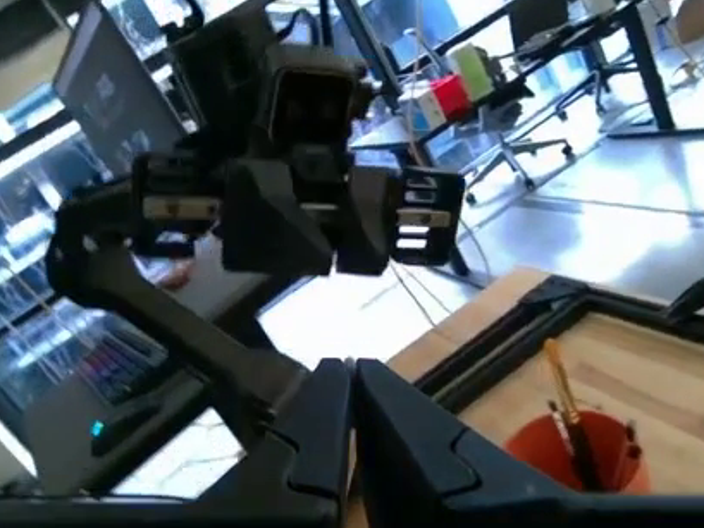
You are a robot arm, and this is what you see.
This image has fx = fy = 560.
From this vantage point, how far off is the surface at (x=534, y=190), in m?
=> 3.39 metres
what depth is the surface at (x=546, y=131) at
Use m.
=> 3.79 metres
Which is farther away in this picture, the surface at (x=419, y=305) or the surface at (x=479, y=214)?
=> The surface at (x=479, y=214)
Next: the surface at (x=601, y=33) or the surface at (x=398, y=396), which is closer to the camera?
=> The surface at (x=398, y=396)
